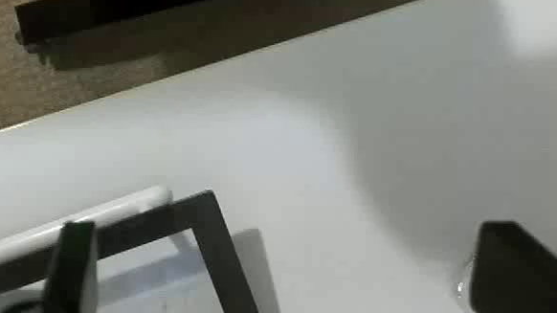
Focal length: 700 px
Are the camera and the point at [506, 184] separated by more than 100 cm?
nope
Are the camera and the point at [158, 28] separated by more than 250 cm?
nope
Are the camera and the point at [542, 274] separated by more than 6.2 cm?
yep
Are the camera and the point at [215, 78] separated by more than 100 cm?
nope
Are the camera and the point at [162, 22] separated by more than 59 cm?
yep
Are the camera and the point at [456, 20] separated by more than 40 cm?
yep
